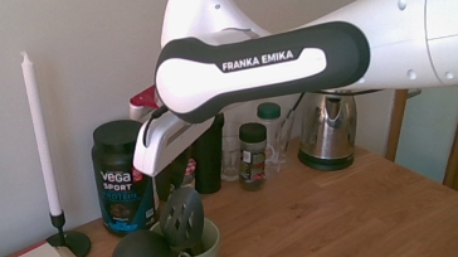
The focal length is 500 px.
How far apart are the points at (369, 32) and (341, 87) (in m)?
0.058
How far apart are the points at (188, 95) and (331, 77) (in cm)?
16.4
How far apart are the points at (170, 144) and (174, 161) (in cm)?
6.6
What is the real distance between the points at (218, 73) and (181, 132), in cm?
22.6
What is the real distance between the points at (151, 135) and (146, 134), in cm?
1.1
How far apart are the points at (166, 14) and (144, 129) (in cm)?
15.5
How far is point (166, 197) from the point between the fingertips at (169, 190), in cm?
2.6
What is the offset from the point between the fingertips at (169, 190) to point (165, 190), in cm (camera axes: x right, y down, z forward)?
-0.4, -0.1, -3.3
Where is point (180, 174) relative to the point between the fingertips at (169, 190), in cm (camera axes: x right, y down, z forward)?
2.0, -2.8, -1.0
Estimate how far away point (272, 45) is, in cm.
49.2
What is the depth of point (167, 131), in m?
0.698
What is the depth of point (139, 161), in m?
0.709
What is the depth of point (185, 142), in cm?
77.7
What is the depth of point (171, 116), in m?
0.714
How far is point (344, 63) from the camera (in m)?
0.461
